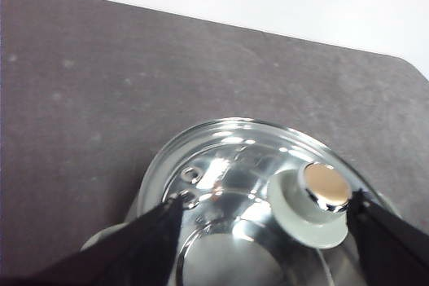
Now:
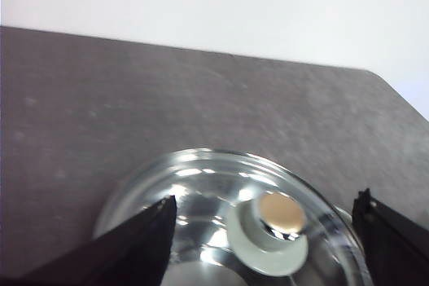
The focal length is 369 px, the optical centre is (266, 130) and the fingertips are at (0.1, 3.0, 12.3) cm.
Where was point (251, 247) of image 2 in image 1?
[294, 216]
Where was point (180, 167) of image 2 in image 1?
[221, 135]
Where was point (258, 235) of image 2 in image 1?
[302, 203]
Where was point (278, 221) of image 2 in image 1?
[323, 191]
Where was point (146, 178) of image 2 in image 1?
[188, 142]
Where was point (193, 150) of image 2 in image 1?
[234, 119]
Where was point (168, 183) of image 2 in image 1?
[208, 150]
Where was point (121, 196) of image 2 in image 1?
[164, 158]
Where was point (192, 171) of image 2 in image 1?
[232, 140]
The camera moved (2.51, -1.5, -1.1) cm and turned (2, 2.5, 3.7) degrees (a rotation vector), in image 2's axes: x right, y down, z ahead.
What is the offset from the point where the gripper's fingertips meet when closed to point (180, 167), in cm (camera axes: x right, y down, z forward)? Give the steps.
In image 1: (221, 135)
Lens distortion: small
Without the rotation = (221, 135) rotated by (-2, -2.5, -3.7) degrees = (205, 151)
Shift in x = 205 − 180 = 25 px
Pixels from centre = 205 − 266 = -61 px
Depth = (focal length × move right − pixels from centre × move ahead) / shift = (369 × 2.51 − (-61) × (-1.1)) / 25 = (926.19 − 67.1) / 25 = 859.09 / 25 = 34.4 cm
Right of the camera = (x − centre x) × depth / focal length = (180 − 266) × 34.4 / 369 = -8.0 cm
Down from the camera = (y − centre y) × depth / focal length = (167 − 130) × 34.4 / 369 = 3.4 cm
From the fingertips = (right, down, depth) − fingertips = (-8.0, 3.4, 34.4) − (0.1, 3.0, 12.3) = (-8.1, 0.4, 22.1) cm
Between the fingers? no
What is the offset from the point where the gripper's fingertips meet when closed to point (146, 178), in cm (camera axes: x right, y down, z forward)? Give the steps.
In image 1: (188, 142)
Lens distortion: small
Without the rotation = (188, 142) rotated by (-2, -2.5, -3.7) degrees = (172, 161)
Shift in x = 172 − 146 = 26 px
Pixels from centre = 172 − 266 = -94 px
Depth = (focal length × move right − pixels from centre × move ahead) / shift = (369 × 2.51 − (-94) × (-1.1)) / 26 = (926.19 − 103.4) / 26 = 822.79 / 26 = 31.6 cm
Right of the camera = (x − centre x) × depth / focal length = (146 − 266) × 31.6 / 369 = -10.3 cm
Down from the camera = (y − centre y) × depth / focal length = (178 − 130) × 31.6 / 369 = 4.1 cm
From the fingertips = (right, down, depth) − fingertips = (-10.3, 4.1, 31.6) − (0.1, 3.0, 12.3) = (-10.4, 1.1, 19.3) cm
Between the fingers? no
